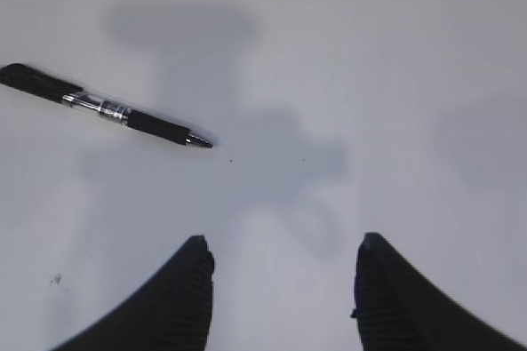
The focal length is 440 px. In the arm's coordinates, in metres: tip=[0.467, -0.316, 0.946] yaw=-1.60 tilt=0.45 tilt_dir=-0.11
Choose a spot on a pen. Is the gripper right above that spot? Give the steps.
Pen: pixel (20, 76)
Spot straight below the gripper: (267, 201)
Offset right in the image ~ -0.153 m
Offset up in the image ~ 0.081 m
Image right, in the arm's axes = (cos(yaw), sin(yaw)) = (cos(-1.60), sin(-1.60)) = (-0.029, -1.000)
Image up, in the arm's axes = (-sin(yaw), cos(yaw)) = (1.000, -0.029)
Move = offset right * image right + offset up * image up = -0.153 * (-0.029, -1.000) + 0.081 * (1.000, -0.029) = (0.085, 0.151) m
New position = tip + move = (0.467, -0.316) + (0.085, 0.151) = (0.552, -0.165) m
Length of the move = sqrt(0.085**2 + 0.151**2) = 0.173 m
Lined up (within 0.02 m)? 0.173 >= 0.02, so no
